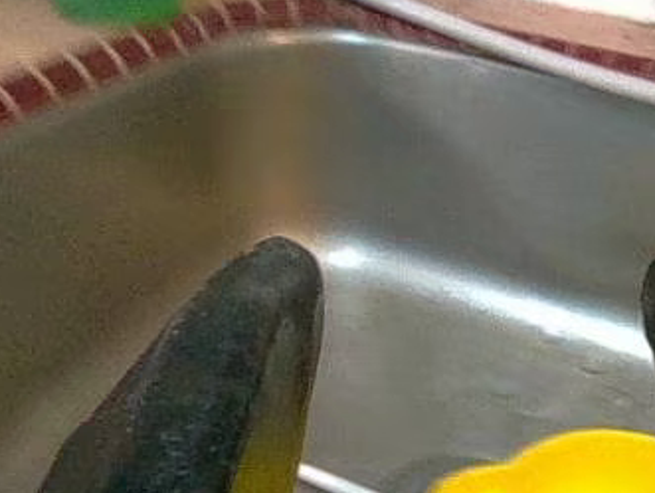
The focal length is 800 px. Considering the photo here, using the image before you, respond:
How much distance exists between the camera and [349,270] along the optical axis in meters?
0.455

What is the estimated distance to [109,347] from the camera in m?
0.378

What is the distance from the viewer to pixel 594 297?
0.409 metres

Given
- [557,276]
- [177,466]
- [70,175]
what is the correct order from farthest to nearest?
1. [557,276]
2. [70,175]
3. [177,466]

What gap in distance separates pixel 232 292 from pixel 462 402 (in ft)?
1.040

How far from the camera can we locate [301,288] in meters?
0.090

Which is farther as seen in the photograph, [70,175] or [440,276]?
[440,276]

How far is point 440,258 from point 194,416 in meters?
0.384

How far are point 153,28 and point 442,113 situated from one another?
0.479 feet

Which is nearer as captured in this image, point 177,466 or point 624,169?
point 177,466

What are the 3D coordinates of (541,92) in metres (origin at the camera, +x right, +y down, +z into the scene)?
(0.103, -0.075, 0.373)

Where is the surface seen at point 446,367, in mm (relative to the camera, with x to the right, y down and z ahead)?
(61, 61, 403)

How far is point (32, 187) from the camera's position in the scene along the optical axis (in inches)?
12.63

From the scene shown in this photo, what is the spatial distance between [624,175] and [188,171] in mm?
213

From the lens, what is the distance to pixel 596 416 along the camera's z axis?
1.219 feet

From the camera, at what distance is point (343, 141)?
0.432 m

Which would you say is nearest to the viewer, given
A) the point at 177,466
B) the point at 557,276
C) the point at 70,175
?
the point at 177,466

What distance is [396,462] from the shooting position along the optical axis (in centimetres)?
35.5

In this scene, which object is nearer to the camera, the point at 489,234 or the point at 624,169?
the point at 624,169

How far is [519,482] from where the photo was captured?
0.285 m

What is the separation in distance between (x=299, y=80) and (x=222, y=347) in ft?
1.169

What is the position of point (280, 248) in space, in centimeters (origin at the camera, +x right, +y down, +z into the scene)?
(-0.6, 0.0, 9.9)

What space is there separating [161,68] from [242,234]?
10.7 centimetres
